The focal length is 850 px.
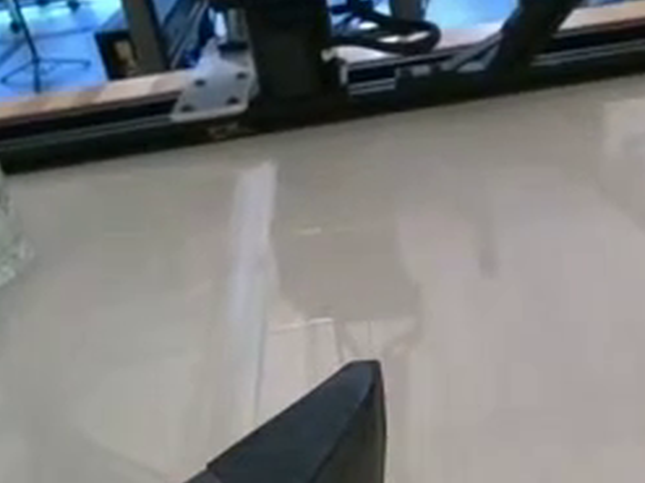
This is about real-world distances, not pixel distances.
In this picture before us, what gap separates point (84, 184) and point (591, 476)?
0.395m

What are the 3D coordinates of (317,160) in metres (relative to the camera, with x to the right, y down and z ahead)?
(-0.001, -0.049, 0.520)

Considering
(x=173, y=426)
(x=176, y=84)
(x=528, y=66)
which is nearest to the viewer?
(x=173, y=426)

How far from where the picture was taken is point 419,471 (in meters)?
0.276

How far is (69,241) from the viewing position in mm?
486

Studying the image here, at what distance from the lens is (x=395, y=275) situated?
385mm

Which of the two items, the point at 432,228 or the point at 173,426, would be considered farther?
the point at 432,228

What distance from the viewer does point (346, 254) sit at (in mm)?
412

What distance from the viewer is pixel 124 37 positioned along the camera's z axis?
2424 mm

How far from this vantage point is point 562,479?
25.8 centimetres

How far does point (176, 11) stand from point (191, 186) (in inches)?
59.63

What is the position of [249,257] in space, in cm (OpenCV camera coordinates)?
(-3.4, 0.8, 42.8)

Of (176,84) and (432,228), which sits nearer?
(432,228)

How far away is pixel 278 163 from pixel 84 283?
5.63 inches

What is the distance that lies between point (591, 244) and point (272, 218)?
0.172 meters

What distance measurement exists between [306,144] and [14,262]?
0.185m

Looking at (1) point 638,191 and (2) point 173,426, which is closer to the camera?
(2) point 173,426

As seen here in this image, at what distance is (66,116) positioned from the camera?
0.631m

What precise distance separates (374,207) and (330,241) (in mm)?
38

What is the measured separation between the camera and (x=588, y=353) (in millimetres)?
309

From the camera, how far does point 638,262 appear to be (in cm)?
35.6

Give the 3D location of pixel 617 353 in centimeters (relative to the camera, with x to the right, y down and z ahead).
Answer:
(11.1, 4.2, 30.6)

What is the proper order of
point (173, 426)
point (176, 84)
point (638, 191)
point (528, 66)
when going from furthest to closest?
point (176, 84) > point (528, 66) > point (638, 191) > point (173, 426)
